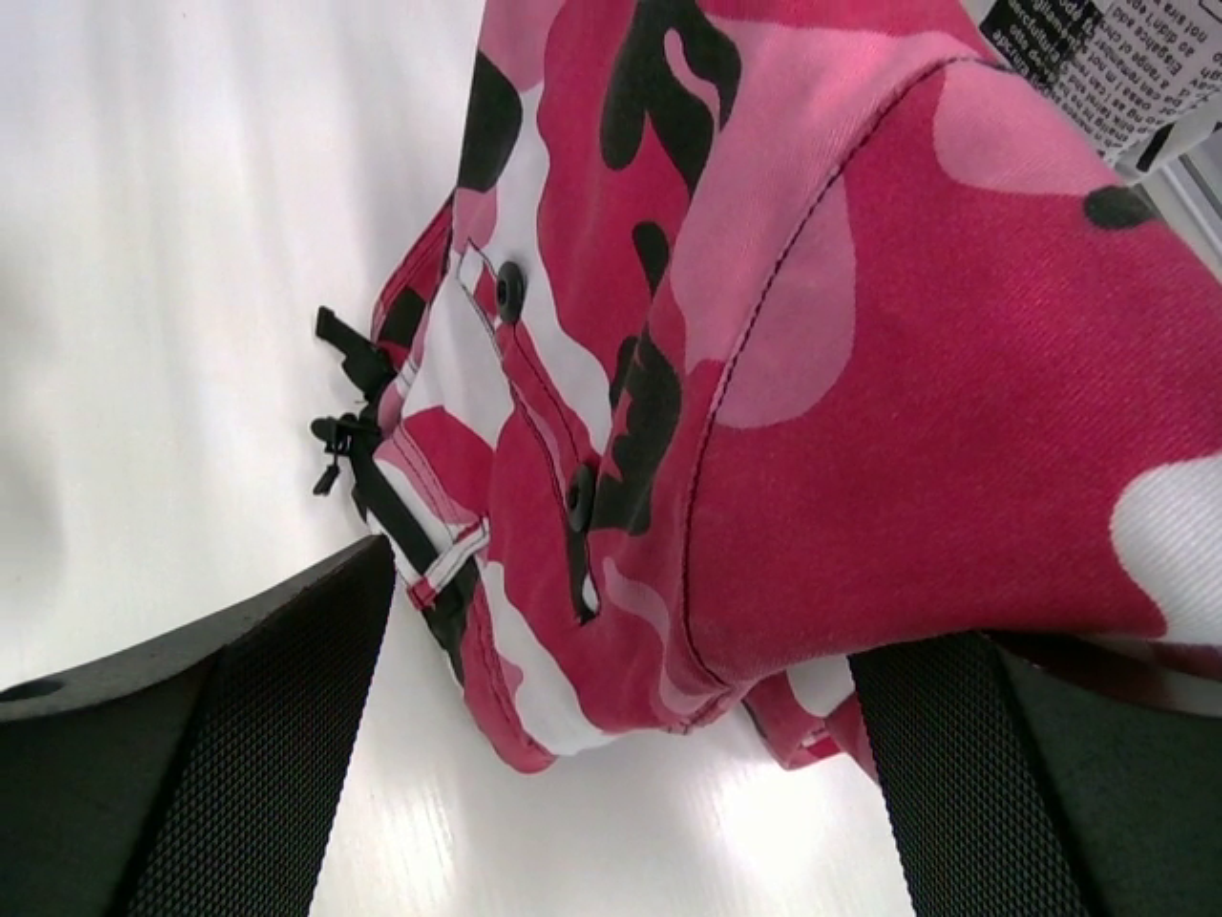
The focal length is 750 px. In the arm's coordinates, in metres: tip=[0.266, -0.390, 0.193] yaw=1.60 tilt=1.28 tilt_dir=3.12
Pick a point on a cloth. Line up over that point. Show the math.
Cloth: at (802, 363)
Where the gripper would land: (606, 556)
Gap right in the picture ~ 0.021 m
Gap up in the picture ~ 0.014 m
Picture right, in the arm's axes = (cos(yaw), sin(yaw)) = (cos(1.60), sin(1.60)) = (-0.029, 1.000)
Picture up, in the arm's axes = (-sin(yaw), cos(yaw)) = (-1.000, -0.029)
Move = gap right * picture right + gap up * picture up = 0.021 * (-0.029, 1.000) + 0.014 * (-1.000, -0.029) = (-0.015, 0.021) m
New position = tip + move = (0.266, -0.390) + (-0.015, 0.021) = (0.251, -0.369) m
Distance to move = sqrt((-0.015)**2 + 0.021**2) = 0.026 m
Lined up before moving (within 0.02 m)? 0.026 >= 0.02, so no
